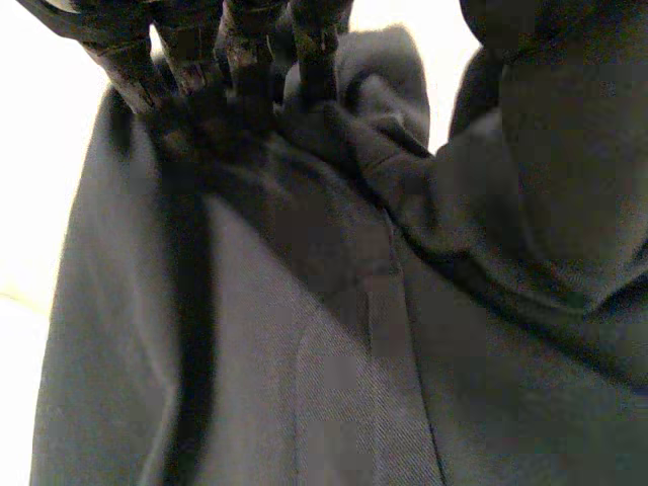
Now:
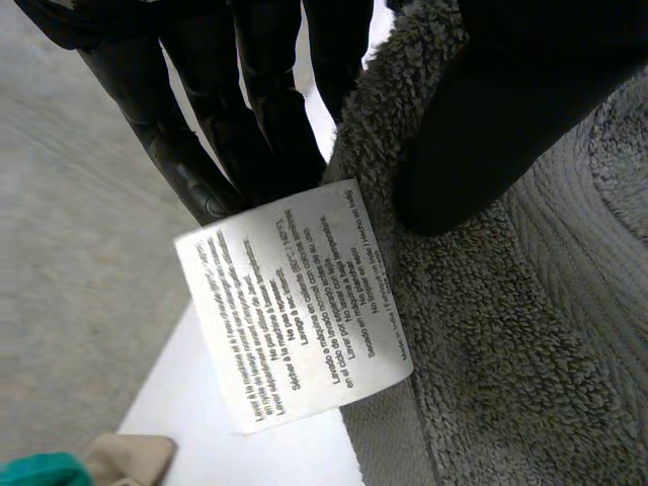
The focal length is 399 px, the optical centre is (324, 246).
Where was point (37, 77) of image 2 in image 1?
out of view
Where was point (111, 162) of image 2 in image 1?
out of view
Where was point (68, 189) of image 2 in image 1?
out of view
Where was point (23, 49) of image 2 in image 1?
out of view
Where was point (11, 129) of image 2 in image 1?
out of view
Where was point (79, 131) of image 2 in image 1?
out of view
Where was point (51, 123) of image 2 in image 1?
out of view
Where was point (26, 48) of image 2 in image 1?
out of view
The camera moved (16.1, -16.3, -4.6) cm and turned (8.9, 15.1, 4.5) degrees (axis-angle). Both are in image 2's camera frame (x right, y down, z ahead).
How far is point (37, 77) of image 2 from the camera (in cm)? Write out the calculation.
In image 1: out of view, so can't triangulate
Depth ≈ 54.2 cm
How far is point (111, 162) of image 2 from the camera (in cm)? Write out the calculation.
In image 1: out of view, so can't triangulate
Depth ≈ 59.3 cm
